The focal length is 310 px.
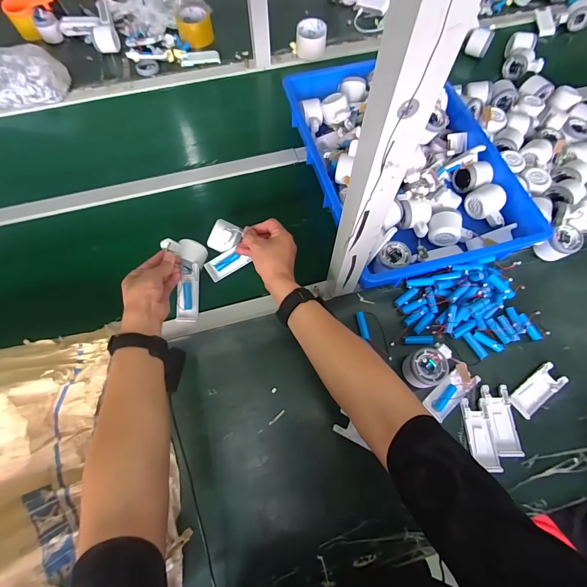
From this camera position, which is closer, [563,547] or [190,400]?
[563,547]

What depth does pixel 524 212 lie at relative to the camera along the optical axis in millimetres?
608

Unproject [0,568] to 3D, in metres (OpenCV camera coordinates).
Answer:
(-0.318, 0.298, 0.342)

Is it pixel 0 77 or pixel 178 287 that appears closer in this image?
pixel 178 287

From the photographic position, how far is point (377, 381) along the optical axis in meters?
0.381

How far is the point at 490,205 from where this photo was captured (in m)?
0.625

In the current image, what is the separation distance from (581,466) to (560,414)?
0.074m

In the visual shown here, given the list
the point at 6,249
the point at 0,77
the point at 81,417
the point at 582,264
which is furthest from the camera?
the point at 6,249

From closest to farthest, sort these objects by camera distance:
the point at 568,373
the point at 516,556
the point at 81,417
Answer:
the point at 516,556 < the point at 81,417 < the point at 568,373

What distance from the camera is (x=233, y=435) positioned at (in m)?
0.509

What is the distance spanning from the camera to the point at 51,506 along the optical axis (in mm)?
404

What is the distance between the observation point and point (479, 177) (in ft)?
2.189

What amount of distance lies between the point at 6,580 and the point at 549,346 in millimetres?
832

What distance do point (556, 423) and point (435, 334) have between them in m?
0.231

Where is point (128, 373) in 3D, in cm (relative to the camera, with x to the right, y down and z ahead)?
(-20.5, 9.9, 39.1)

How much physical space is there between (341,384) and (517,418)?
0.337m

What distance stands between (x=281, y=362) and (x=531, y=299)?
19.30 inches

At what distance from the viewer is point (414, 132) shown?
264mm

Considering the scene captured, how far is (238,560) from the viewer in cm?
44.7

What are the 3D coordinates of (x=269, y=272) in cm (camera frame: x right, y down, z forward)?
(-3.8, -3.4, 49.5)

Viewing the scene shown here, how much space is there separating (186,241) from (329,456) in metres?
0.450

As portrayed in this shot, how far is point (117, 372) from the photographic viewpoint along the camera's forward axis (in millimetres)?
386

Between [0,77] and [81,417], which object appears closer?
[81,417]
